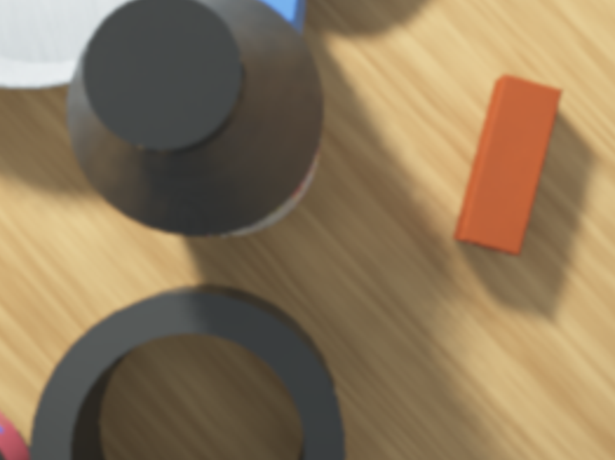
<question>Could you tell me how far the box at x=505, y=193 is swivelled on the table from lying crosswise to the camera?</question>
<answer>74 degrees</answer>
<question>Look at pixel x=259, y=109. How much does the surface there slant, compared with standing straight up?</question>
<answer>26 degrees</answer>
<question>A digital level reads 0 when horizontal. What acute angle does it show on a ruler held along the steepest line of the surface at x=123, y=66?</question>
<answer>0 degrees</answer>
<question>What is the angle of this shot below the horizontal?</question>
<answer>90 degrees</answer>
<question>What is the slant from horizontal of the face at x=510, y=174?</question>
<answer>0 degrees</answer>
